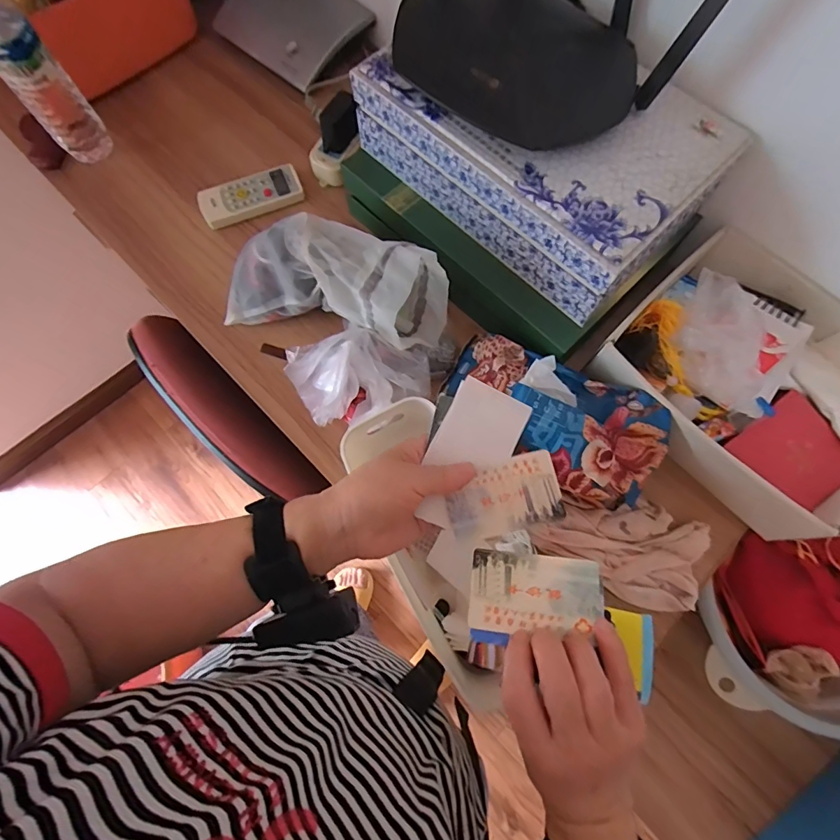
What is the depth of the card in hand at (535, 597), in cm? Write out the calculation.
Endpoints: (469, 599), (604, 599)
Actual span: about 9.2 cm
Span in the image = 604 - 469 = 135 px
Focal length: about 450 px
Depth = focal length * actual span / span in the image = 450 * 9.2 / 135 = 30.7 cm
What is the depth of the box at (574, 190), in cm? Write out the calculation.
Endpoints: (376, 51), (642, 265)
Actual span: about 35.9 cm
Span in the image = sqrt((642 - 376)^2 + (265 - 51)^2) = 341 px
Depth = focal length * actual span / span in the image = 450 * 35.9 / 341 = 47.4 cm
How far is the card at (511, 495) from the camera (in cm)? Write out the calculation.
Endpoints: (448, 517), (557, 480)
Actual span: about 8.8 cm
Span in the image = sqrt((557 - 448)^2 + (517 - 480)^2) = 115 px
Depth = focal length * actual span / span in the image = 450 * 8.8 / 115 = 34.4 cm
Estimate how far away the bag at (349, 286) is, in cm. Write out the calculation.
Endpoints: (224, 319), (447, 319)
Actual span: about 23.5 cm
Span in the image = 447 - 224 = 223 px
Depth = focal length * actual span / span in the image = 450 * 23.5 / 223 = 47.4 cm
